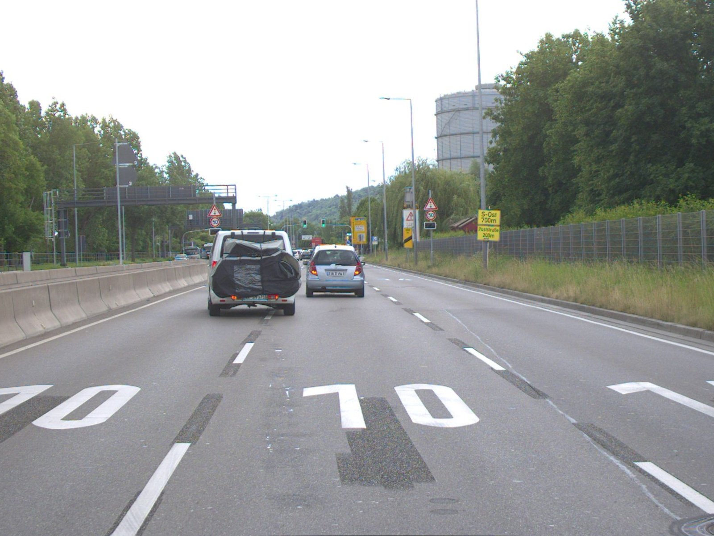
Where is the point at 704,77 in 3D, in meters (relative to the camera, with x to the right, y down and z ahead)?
(15.31, -8.30, 67.08)

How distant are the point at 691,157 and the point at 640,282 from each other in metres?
36.8

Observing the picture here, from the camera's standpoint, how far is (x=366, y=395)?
15.6m

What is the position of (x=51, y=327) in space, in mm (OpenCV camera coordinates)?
(-5182, 995, 25985)

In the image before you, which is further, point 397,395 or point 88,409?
point 397,395

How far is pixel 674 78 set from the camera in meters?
65.5

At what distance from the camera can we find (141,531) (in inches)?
321

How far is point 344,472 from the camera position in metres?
10.3

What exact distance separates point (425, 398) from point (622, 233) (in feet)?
113

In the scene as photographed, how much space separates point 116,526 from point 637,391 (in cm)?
870

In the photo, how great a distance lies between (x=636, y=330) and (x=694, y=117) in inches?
1558

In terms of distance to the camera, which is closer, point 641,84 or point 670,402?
point 670,402

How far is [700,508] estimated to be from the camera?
8875 millimetres

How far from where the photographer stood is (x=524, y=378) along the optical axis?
17.5 metres

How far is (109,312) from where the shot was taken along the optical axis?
109 ft

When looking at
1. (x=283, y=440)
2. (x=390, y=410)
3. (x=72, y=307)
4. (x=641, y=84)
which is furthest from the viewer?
(x=641, y=84)

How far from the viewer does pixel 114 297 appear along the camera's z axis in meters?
35.1

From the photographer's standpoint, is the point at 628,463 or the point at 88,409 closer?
the point at 628,463

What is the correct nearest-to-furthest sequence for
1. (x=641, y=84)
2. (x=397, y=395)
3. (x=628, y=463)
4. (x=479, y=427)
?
1. (x=628, y=463)
2. (x=479, y=427)
3. (x=397, y=395)
4. (x=641, y=84)

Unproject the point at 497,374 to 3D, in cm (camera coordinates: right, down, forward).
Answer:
(166, 125, 1803)

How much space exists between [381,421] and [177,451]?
255 cm

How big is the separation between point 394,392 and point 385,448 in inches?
176

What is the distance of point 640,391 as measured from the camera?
625 inches
